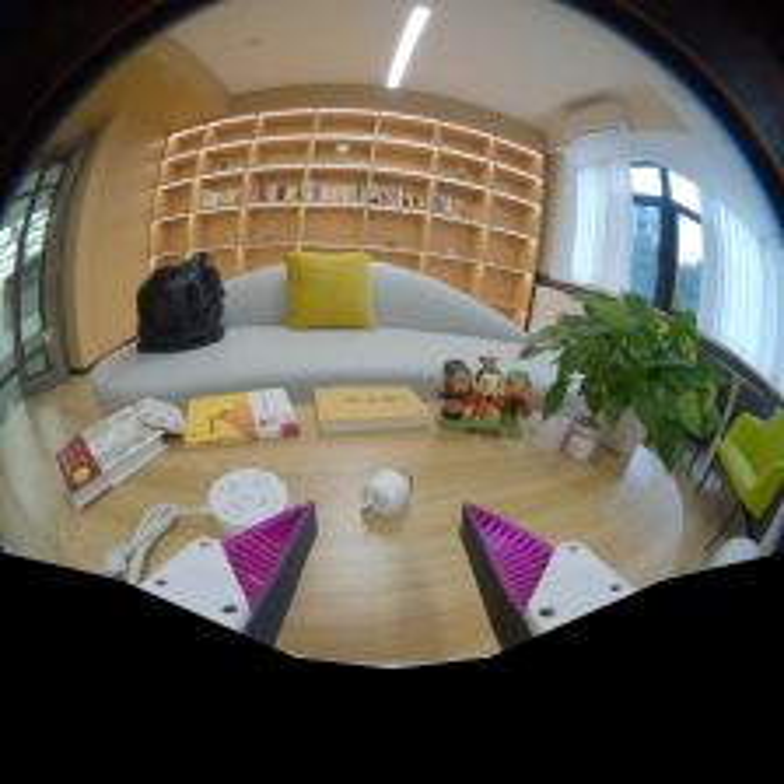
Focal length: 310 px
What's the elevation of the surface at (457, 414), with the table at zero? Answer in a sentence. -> Measured up from the table, the surface at (457, 414) is at 0.7 in.
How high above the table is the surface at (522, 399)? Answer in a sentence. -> The surface at (522, 399) is 2.8 in above the table.
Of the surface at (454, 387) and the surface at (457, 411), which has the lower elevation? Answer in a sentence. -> Of the surface at (454, 387) and the surface at (457, 411), the surface at (457, 411) is lower.
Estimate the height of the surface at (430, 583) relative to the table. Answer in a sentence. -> Relative to the table, the height of the surface at (430, 583) is 0.0 in.
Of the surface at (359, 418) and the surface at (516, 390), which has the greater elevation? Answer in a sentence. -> The one that's higher is the surface at (516, 390).
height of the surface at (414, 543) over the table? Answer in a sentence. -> The surface at (414, 543) is 0.0 in above the table.
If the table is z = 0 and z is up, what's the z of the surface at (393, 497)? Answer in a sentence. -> Measured up from the table, the surface at (393, 497) is at 1.4 in.
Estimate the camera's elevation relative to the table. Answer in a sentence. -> The lens's height over the table is 11.5 in.
